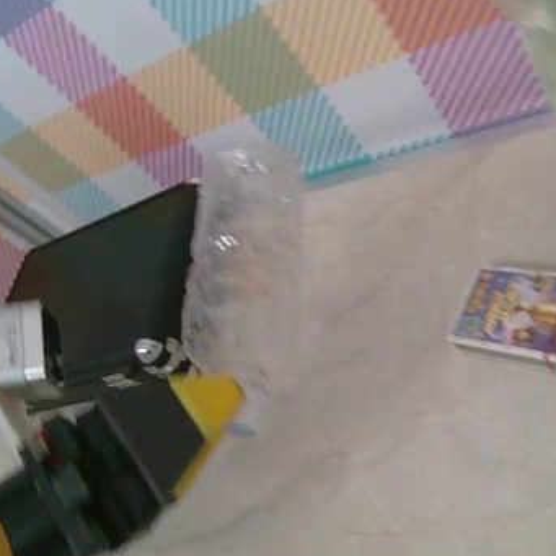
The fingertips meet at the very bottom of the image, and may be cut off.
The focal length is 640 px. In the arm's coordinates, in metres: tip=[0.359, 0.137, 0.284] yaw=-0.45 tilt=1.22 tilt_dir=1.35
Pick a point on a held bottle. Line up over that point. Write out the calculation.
Held bottle: at (243, 260)
Spot straight below the gripper: below the image
Error right in the image ≈ -0.116 m
Error up in the image ≈ 0.210 m
Image right, in the arm's axes = (cos(yaw), sin(yaw)) = (cos(-0.45), sin(-0.45)) = (0.900, -0.435)
Image up, in the arm's axes = (-sin(yaw), cos(yaw)) = (0.435, 0.900)
Move = error right × image right + error up × image up = -0.116 × (0.900, -0.435) + 0.210 × (0.435, 0.900) = (-0.013, 0.239) m
Target = tip + move = (0.359, 0.137) + (-0.013, 0.239) = (0.346, 0.376) m
Distance to move = √((-0.013)² + 0.239²) = 0.239 m
Already lined up (within 0.02 m)? 0.239 ≥ 0.02, so no
